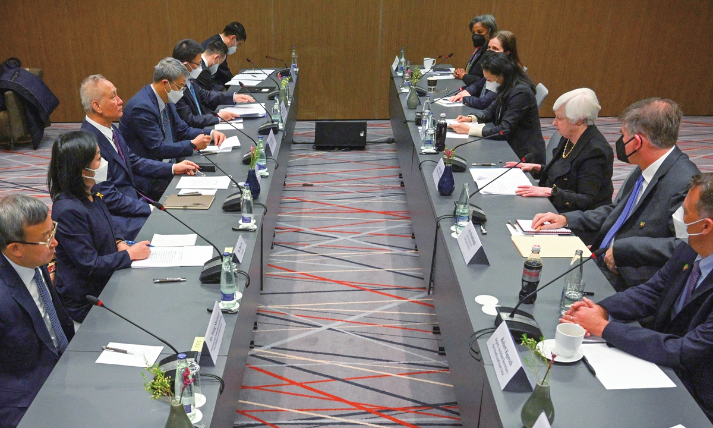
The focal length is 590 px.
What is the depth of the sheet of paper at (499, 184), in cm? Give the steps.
Edges: (474, 181), (530, 181)
True span ≈ 34.7 cm
Span in the image = 530 - 474 = 56 px
Distance from the camera = focal length · true span / span in the image = 590 · 34.7 / 56 = 365.6 cm
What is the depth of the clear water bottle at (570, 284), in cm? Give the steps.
Edges: (576, 250), (563, 315)
True span ≈ 26.5 cm
Span in the image = √((576 - 563)² + (315 - 250)²) = 66 px
Distance from the camera = focal length · true span / span in the image = 590 · 26.5 / 66 = 236.9 cm
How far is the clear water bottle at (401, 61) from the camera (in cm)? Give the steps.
Edges: (404, 47), (398, 75)
True span ≈ 30.3 cm
Span in the image = √((404 - 398)² + (75 - 47)²) = 29 px
Distance from the camera = focal length · true span / span in the image = 590 · 30.3 / 29 = 616.4 cm
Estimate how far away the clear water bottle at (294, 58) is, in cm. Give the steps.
Edges: (293, 46), (296, 74)
True span ≈ 32.1 cm
Span in the image = √((296 - 293)² + (74 - 46)²) = 28 px
Distance from the camera = focal length · true span / span in the image = 590 · 32.1 / 28 = 676.4 cm
